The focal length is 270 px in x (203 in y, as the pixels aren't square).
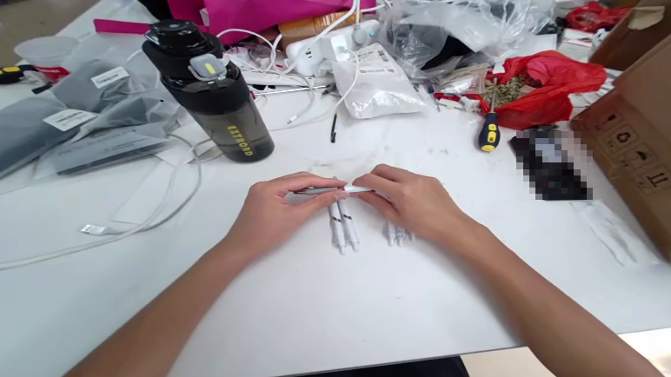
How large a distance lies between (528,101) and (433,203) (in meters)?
0.336

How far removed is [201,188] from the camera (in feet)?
1.376

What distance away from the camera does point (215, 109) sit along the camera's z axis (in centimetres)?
34.9

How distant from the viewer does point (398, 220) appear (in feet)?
1.002

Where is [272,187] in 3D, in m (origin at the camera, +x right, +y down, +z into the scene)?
(-0.064, -0.001, 0.304)

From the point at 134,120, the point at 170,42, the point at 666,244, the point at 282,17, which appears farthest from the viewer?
the point at 282,17

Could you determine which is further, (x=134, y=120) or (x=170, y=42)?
(x=134, y=120)

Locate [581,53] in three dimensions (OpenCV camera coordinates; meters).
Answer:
(0.635, -0.462, 0.602)

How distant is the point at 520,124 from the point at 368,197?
36.1 centimetres

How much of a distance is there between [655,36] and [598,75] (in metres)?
0.184

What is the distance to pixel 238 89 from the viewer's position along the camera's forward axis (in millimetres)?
333

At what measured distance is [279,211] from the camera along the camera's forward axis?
0.993 ft

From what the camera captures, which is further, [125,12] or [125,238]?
[125,12]

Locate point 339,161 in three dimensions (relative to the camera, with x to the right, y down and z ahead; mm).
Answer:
(9, -57, 438)

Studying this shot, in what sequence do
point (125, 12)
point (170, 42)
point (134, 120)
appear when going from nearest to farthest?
point (170, 42), point (134, 120), point (125, 12)

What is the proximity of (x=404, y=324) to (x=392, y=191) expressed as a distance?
0.195m

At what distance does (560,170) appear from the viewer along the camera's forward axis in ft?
1.300

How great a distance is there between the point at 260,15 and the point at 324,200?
1.639 ft

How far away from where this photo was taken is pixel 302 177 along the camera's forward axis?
0.325m

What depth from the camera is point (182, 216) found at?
393 millimetres

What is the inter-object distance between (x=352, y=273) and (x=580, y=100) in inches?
26.40

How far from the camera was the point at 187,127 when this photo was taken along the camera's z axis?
0.494 m

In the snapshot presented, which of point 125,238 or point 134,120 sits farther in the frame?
point 134,120
